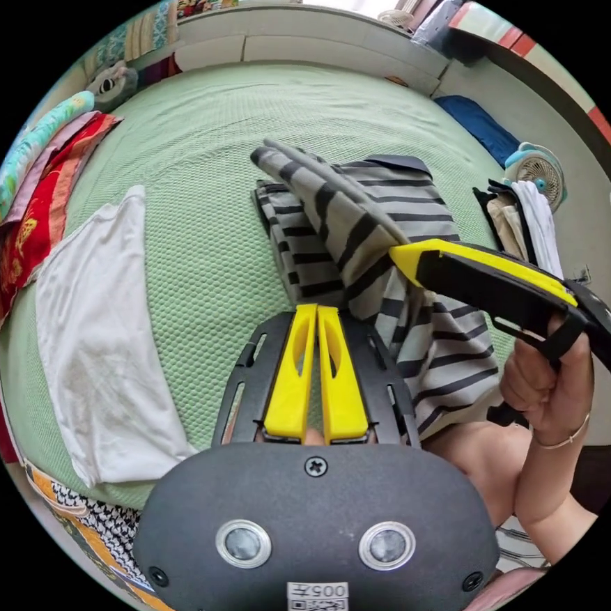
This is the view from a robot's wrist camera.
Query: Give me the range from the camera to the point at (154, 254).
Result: ~0.191 metres
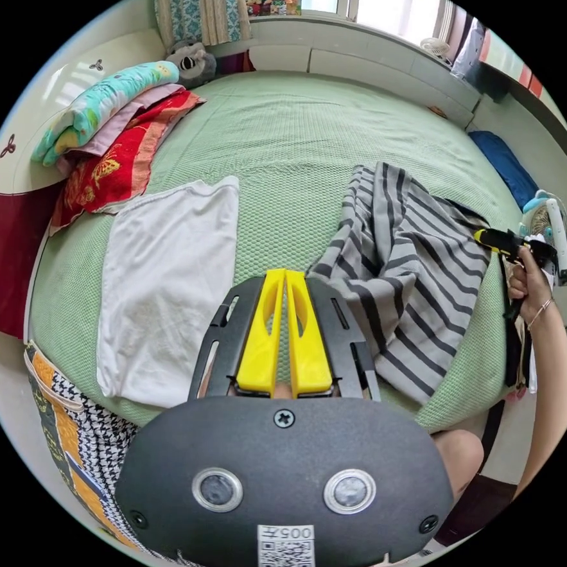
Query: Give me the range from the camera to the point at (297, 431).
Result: ~0.044 metres
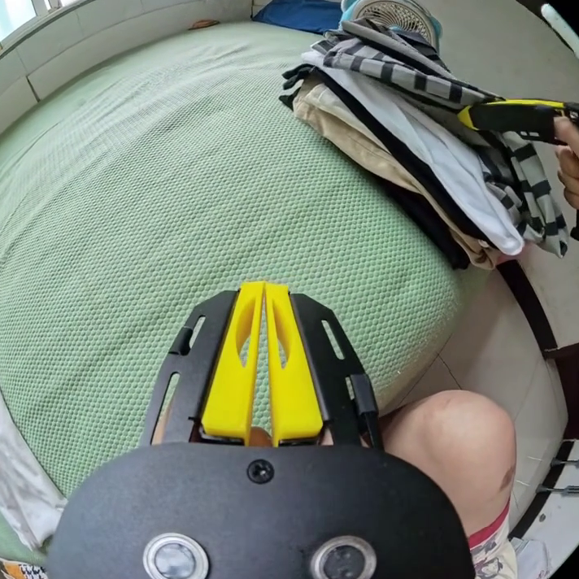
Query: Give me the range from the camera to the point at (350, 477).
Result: ~0.044 metres
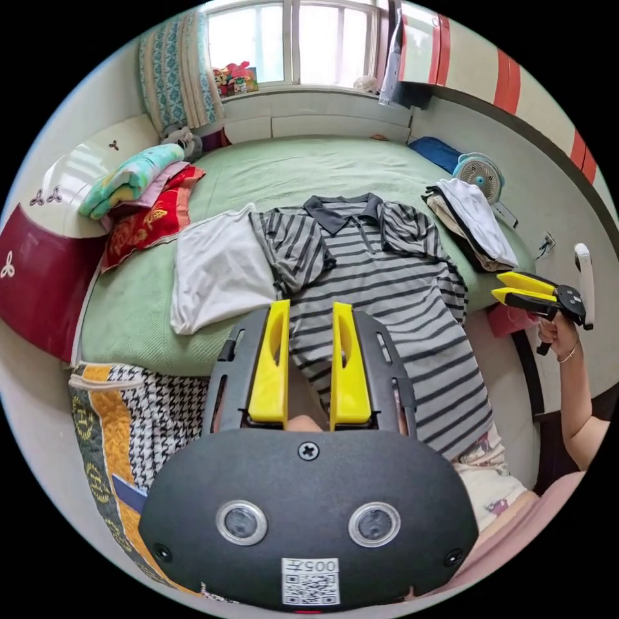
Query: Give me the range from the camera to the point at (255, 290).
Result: ~0.390 metres
